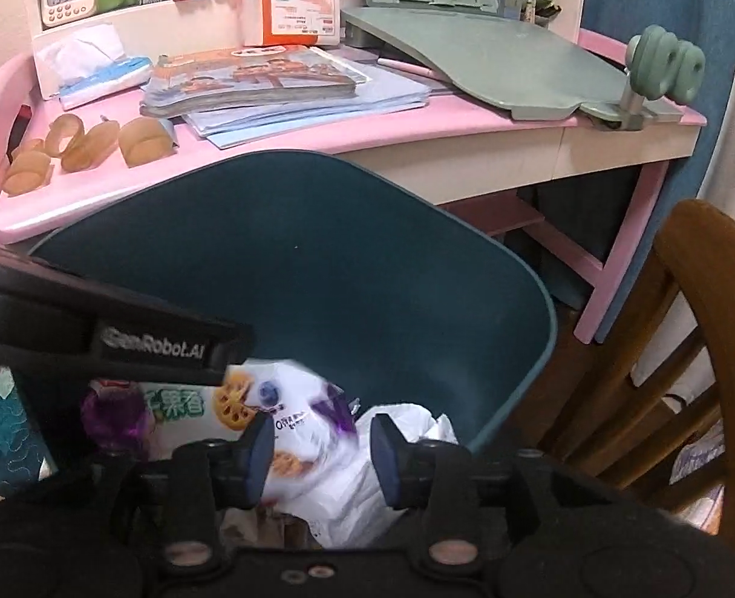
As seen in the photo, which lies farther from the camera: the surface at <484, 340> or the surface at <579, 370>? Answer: The farther one is the surface at <579, 370>.
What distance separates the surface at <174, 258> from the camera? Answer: I'd say 273 millimeters.
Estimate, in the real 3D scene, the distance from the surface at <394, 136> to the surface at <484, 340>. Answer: Roughly 182 millimeters in a straight line.
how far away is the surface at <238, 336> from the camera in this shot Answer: Roughly 141 millimeters from the viewpoint.
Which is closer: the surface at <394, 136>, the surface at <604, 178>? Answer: The surface at <394, 136> is nearer the lens.
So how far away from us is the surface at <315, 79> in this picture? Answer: 360 millimeters, roughly.
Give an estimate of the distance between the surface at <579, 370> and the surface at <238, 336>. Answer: Estimated: 1181 millimeters.
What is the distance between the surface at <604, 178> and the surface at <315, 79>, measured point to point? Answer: About 923 millimeters apart.
